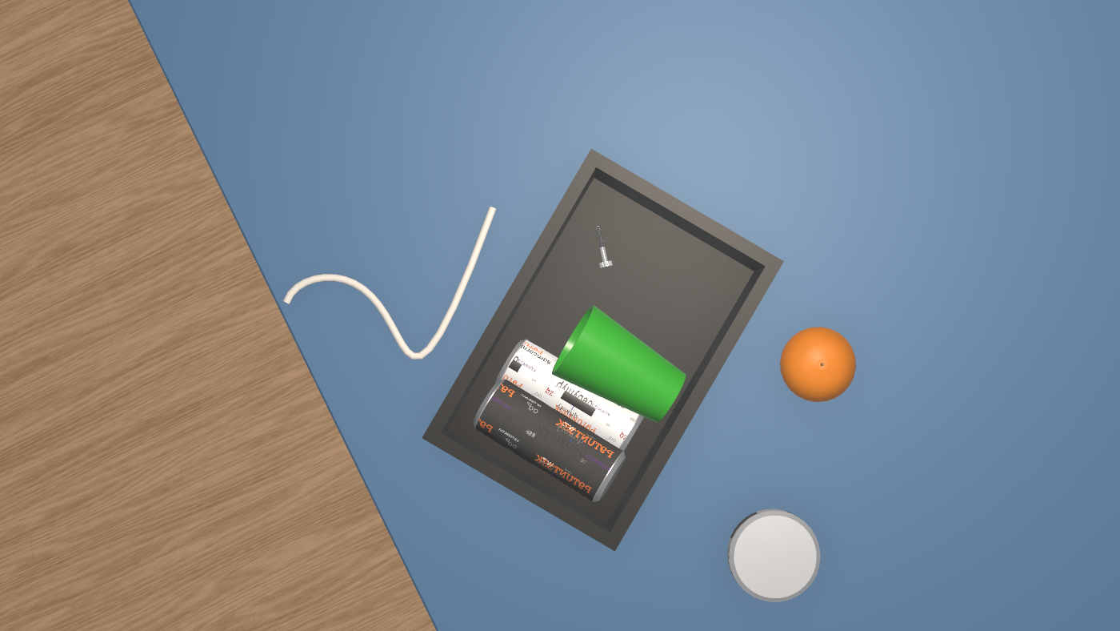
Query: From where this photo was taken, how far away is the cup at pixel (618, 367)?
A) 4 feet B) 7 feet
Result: B
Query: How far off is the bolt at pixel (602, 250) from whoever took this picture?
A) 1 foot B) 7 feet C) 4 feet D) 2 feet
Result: B
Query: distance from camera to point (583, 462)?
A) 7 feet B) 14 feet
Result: A
